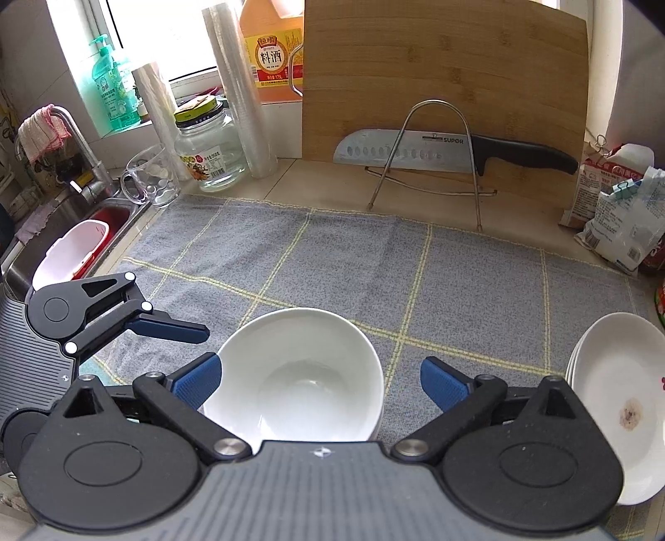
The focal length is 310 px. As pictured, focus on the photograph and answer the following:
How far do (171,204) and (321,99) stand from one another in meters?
0.312

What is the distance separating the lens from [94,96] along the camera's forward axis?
0.534m

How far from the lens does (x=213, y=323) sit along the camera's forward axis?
31.4 centimetres

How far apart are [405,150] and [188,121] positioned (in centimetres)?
31.9

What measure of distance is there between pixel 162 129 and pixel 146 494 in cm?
57.1

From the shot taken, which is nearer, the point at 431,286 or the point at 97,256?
the point at 431,286

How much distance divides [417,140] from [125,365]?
0.416 metres

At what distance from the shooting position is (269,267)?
35.3 cm

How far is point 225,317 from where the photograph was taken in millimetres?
315

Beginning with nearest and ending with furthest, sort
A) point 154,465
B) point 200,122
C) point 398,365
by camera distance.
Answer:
point 154,465, point 398,365, point 200,122

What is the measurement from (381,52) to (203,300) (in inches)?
13.89

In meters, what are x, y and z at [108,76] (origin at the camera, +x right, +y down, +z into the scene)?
(-0.517, -0.505, 0.486)

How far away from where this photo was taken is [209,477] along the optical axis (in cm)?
4.5

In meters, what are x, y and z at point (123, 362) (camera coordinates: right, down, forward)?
(-0.226, 0.088, 0.292)

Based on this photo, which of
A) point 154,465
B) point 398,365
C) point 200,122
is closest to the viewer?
point 154,465

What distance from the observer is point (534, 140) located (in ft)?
0.844

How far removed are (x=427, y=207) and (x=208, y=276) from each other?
28.6 cm

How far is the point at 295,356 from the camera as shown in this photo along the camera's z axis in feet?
0.698

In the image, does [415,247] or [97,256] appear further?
[97,256]

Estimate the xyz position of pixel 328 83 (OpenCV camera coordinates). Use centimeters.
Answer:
(0.8, -24.8, 32.3)

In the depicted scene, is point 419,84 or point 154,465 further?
point 419,84

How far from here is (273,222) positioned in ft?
1.280

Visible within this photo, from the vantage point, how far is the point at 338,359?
0.653ft
